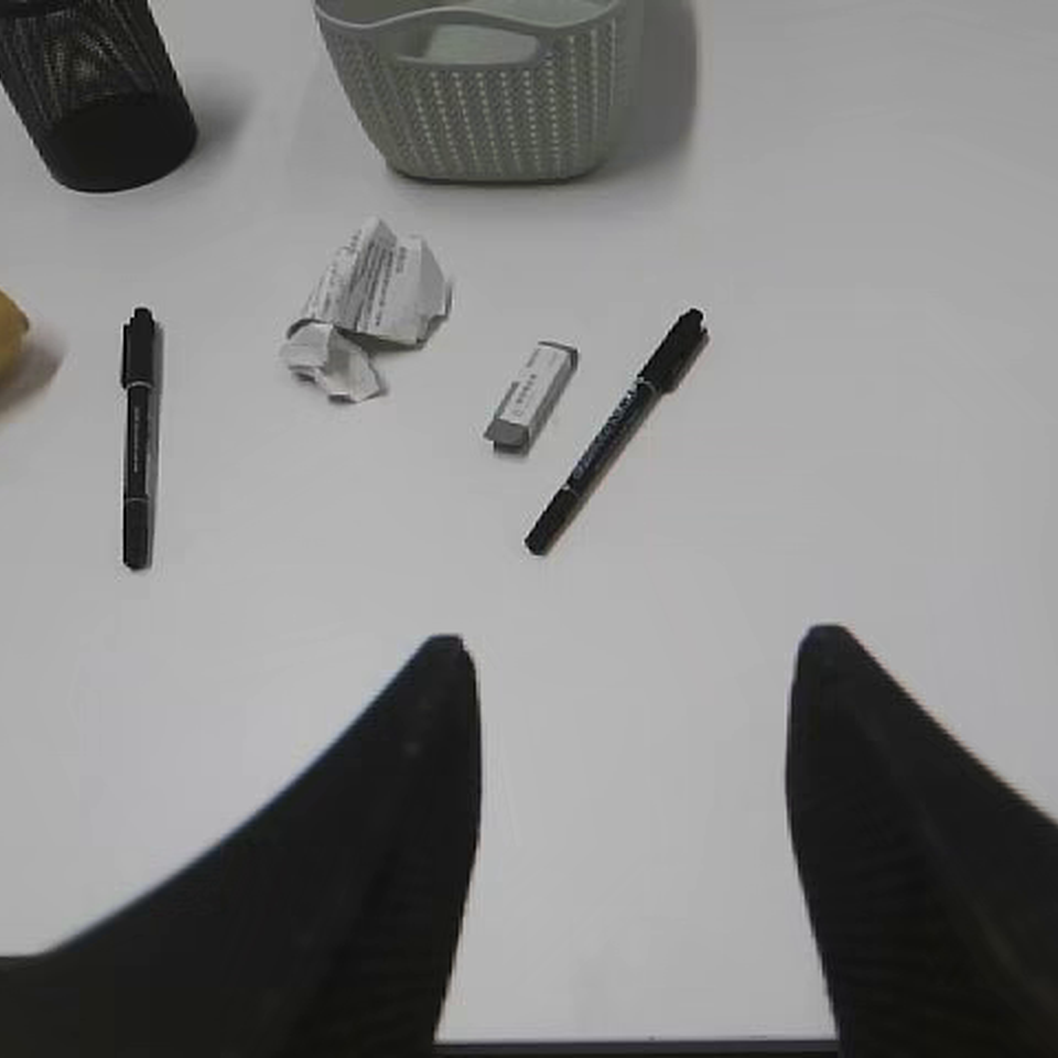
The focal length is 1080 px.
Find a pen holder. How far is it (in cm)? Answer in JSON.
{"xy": [82, 67], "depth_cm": 50.1}
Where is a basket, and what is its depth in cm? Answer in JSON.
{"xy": [479, 89], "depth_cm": 48.4}
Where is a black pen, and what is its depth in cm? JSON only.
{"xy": [660, 375], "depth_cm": 44.7}
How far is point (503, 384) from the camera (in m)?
0.458
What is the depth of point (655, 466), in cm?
42.8
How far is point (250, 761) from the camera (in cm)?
35.8
